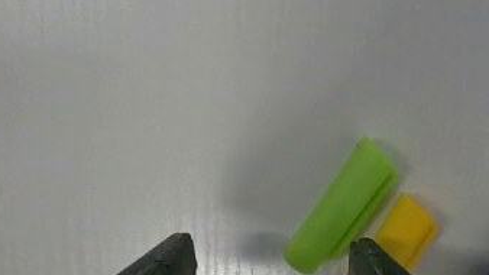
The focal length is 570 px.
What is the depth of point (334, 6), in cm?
15.1
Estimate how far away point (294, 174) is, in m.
0.163
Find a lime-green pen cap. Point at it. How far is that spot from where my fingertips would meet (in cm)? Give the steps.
Where the fingertips would meet: pixel (281, 244), depth ≈ 14.9 cm
Lime-green pen cap: pixel (366, 177), depth ≈ 15.4 cm
Ahead = object depth - fingertip depth = 15.4 - 14.9 = 0.5 cm
Right of the fingertips ≈ 2.3 cm
Down from the fingertips ≈ -1.7 cm
Distance = sqrt(ahead^2 + right^2 + down^2) = sqrt(0.5^2 + 2.3^2 + (-1.7)^2) = 2.9 cm
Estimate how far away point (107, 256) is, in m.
0.177
